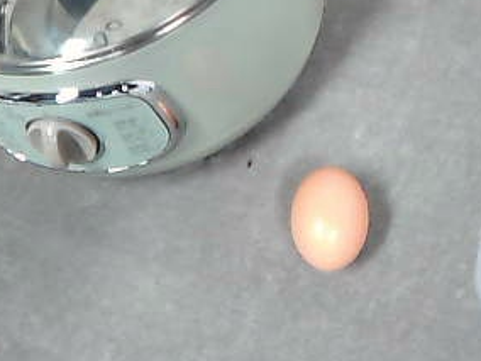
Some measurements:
Planning a pinch grasp: is the egg near (331, 214) narrower than the 0.1 metres finger gap?
(A) Yes
(B) No
Answer: A
What's the depth to the egg near (331, 214)?
(A) 0.41 metres
(B) 0.59 metres
Answer: A
